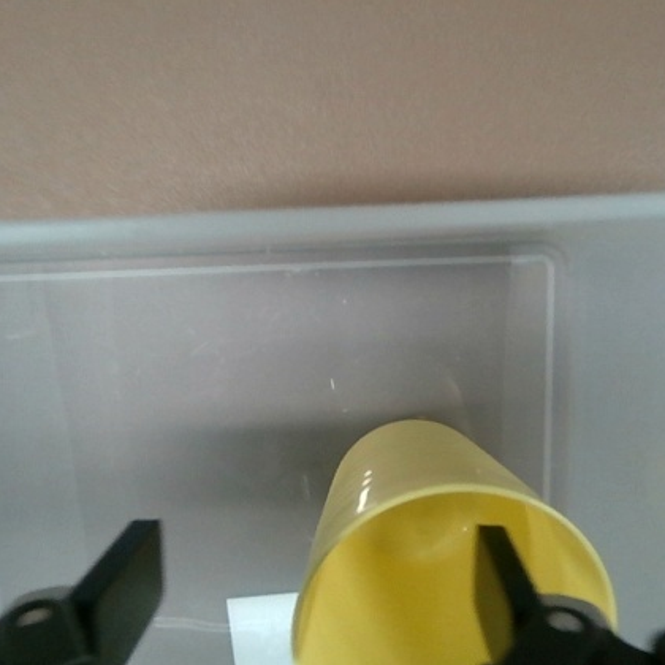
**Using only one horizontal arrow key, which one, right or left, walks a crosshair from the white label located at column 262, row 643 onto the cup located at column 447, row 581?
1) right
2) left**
1) right

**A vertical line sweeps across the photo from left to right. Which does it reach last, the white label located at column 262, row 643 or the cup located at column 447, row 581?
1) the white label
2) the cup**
2) the cup

